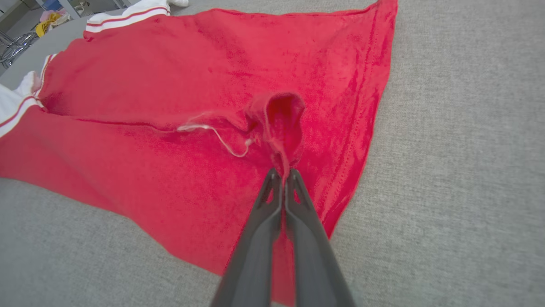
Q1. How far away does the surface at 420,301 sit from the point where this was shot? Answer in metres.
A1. About 0.107 metres from the camera.

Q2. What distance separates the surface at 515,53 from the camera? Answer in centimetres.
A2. Maybe 15.1 centimetres.

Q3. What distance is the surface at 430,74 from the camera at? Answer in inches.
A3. 6.3 inches from the camera.

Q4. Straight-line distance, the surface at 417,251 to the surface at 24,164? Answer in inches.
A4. The distance is about 13.9 inches.

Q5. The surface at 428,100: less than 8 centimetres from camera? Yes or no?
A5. No.

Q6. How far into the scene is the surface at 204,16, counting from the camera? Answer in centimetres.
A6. I'd say 24.3 centimetres.

